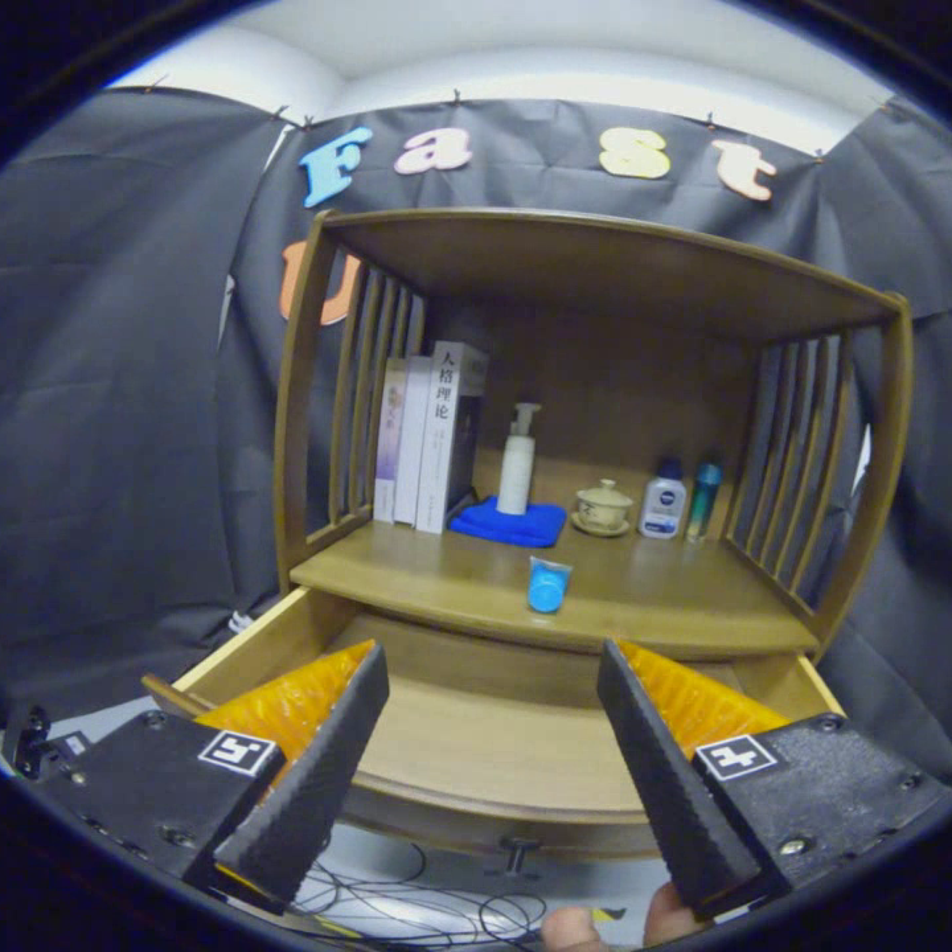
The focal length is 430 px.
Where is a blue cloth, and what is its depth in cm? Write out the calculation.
Pixel: (525, 530)
Edge pixels: (459, 515), (561, 529)
Size in pixels = sqrt((561 - 459)^2 + (529 - 515)^2) = 103 px
Real size: about 13.9 cm
Depth = focal length * real size / size in pixels = 430 * 13.9 / 103 = 58.0 cm
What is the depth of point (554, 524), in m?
0.591
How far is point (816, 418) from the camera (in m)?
0.400
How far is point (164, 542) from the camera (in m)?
0.844
